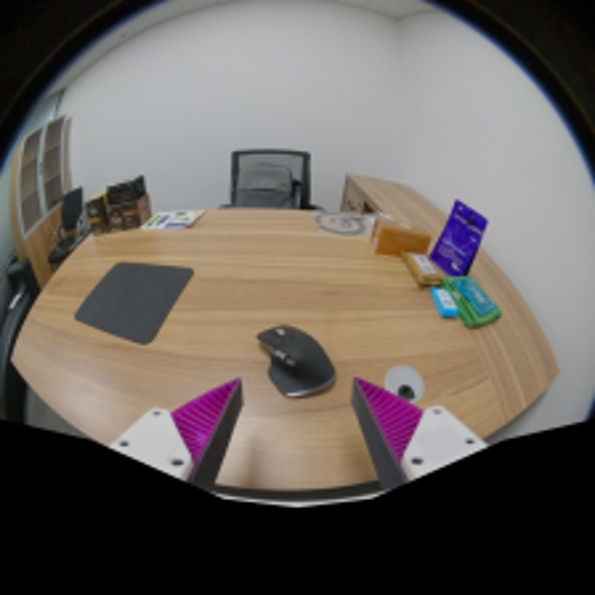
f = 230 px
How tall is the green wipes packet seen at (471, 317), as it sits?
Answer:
I'd say 36 millimetres.
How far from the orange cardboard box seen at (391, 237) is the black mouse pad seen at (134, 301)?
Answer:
Estimated: 606 millimetres.
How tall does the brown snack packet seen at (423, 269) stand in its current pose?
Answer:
It's 35 millimetres tall.
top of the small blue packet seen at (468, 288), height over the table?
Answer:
It reaches 37 millimetres.
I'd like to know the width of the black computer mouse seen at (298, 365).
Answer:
76 millimetres, roughly.
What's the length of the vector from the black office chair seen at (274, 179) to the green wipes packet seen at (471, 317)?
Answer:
It's about 1004 millimetres.
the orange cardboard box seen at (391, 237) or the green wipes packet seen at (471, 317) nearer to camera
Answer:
Should be the green wipes packet.
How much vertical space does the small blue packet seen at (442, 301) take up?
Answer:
It stands 23 millimetres high.
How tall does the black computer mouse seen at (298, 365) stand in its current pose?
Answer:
It's 45 millimetres tall.
